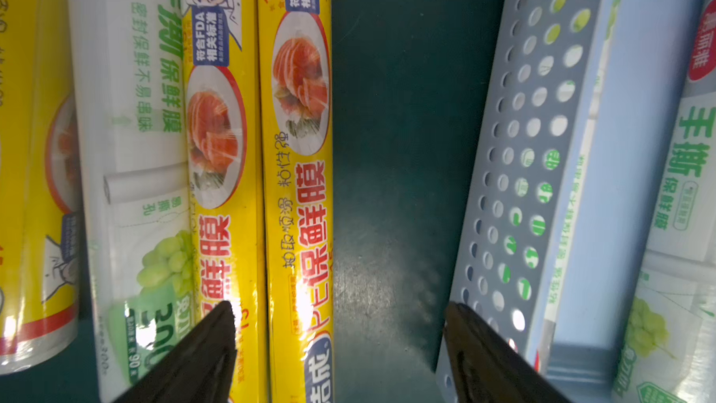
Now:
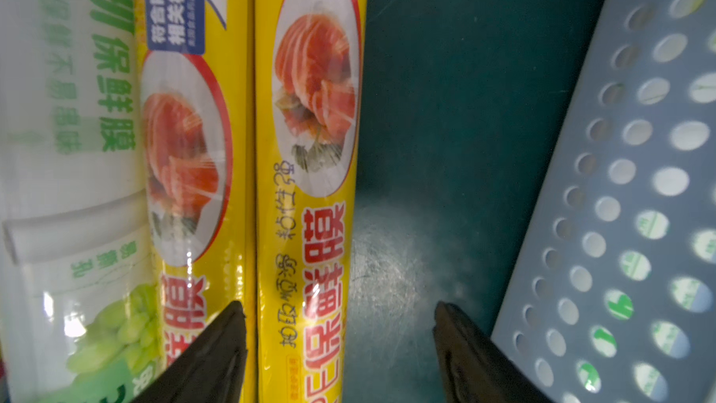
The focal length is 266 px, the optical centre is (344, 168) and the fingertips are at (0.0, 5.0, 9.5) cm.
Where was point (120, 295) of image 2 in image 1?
[170, 233]
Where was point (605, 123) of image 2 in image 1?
[505, 99]
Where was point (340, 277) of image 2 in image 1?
[324, 217]
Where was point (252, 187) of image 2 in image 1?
[260, 151]
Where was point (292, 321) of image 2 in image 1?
[291, 247]
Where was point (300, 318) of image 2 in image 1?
[296, 244]
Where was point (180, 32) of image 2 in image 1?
[214, 53]
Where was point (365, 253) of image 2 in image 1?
[348, 213]
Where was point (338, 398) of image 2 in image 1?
[329, 317]
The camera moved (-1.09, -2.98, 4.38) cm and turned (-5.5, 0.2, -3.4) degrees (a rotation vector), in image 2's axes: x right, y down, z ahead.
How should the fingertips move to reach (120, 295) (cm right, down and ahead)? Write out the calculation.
Same point in image 1: (170, 233)
Lens distortion: small
Without the rotation = (170, 233) rotated by (5.5, -0.2, 3.4) degrees = (169, 196)
Parallax in y = 196 - 295 = -99 px
Pixels from centre = 196 - 168 = 28 px
Depth = (focal length * move down - pixels from centre * move ahead) / parallax = (266 * (-2.98) - 28 * 4.38) / (-99) = (-792.68 - 122.64) / (-99) = -915.32 / (-99) = 9.2 cm
Right of the camera ~ -7.8 cm
Down from the camera ~ 4.2 cm
Offset = (right, down, depth) - fingertips = (-7.8, 4.2, 9.2) - (0.0, 5.0, 9.5) = (-7.8, -0.8, -0.3) cm
Is that point where the fingertips would close? no
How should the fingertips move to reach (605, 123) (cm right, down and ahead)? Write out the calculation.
Same point in image 1: (505, 99)
Lens distortion: small
Without the rotation = (505, 99) rotated by (5.5, -0.2, 3.4) degrees = (513, 81)
Parallax in x = 513 - 605 = -92 px
Pixels from centre = 513 - 344 = 169 px
Depth = (focal length * move right - pixels from centre * move ahead) / parallax = (266 * (-1.09) - 169 * 4.38) / (-92) = (-289.94 - 740.22) / (-92) = -1030.16 / (-92) = 11.2 cm
Right of the camera = (x - centre x) * depth / focal length = (605 - 344) * 11.2 / 266 = 11.0 cm
Down from the camera = (y - centre y) * depth / focal length = (123 - 168) * 11.2 / 266 = -1.9 cm
Offset = (right, down, depth) - fingertips = (11.0, -1.9, 11.2) - (0.0, 5.0, 9.5) = (11.0, -6.9, 1.7) cm
Is that point where the fingertips would close? no
